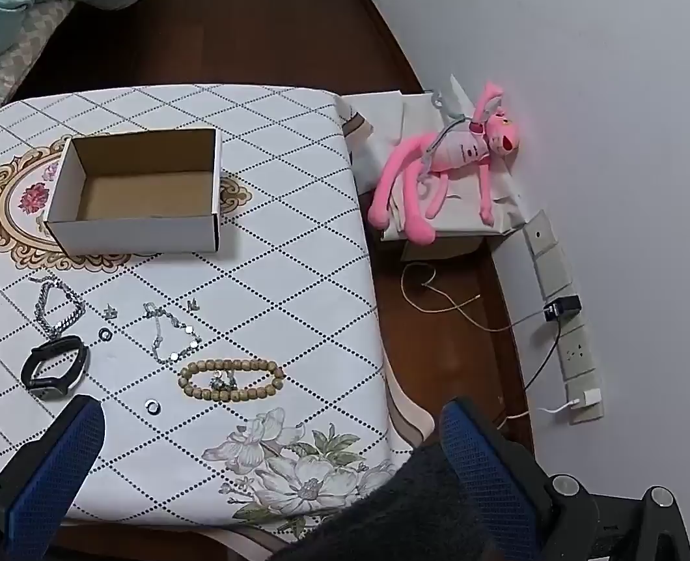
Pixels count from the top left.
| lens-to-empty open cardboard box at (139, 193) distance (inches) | 16.7 |
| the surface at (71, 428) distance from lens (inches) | 3.1 |
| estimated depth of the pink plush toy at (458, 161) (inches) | 34.8 |
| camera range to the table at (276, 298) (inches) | 16.4 |
